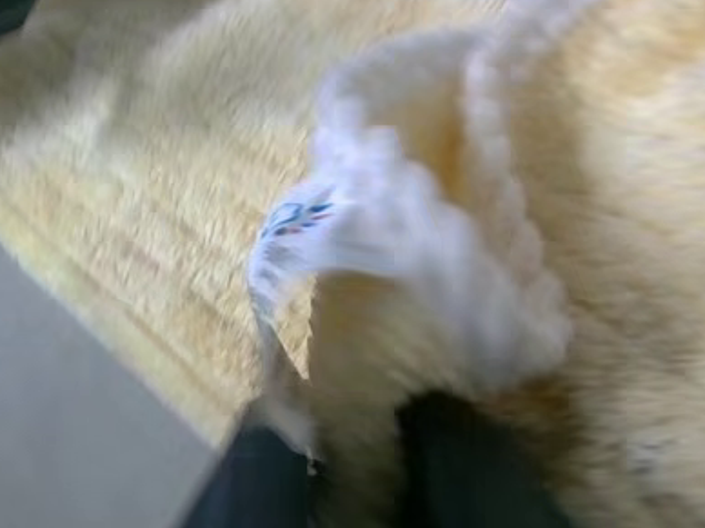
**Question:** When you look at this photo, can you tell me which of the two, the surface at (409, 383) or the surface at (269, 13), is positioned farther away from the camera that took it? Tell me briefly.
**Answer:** The farther one is the surface at (269, 13).

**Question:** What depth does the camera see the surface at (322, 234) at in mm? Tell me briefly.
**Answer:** Around 80 mm.

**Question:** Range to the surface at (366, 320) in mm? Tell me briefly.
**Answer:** Somewhere near 78 mm.

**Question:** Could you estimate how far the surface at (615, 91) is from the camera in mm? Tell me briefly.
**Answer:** Roughly 111 mm.

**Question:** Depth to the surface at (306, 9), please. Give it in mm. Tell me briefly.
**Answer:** Its depth is about 188 mm.

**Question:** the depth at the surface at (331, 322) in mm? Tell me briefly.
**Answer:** Maybe 78 mm.

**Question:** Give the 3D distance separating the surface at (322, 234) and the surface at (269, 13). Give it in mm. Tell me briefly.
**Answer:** Estimated: 128 mm.

